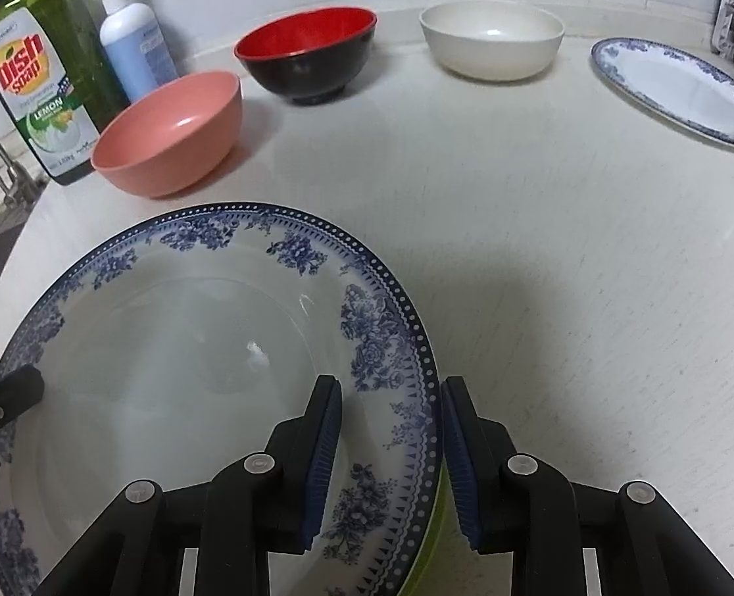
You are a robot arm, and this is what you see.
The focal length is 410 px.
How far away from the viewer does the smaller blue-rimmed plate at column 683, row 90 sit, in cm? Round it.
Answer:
28 centimeters
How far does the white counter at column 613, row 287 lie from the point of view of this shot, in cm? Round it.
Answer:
18 centimeters
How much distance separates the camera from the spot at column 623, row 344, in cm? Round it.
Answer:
16 centimeters
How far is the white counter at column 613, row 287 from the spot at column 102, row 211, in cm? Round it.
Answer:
37 centimeters
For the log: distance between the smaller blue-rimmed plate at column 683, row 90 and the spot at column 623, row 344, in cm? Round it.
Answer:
33 centimeters
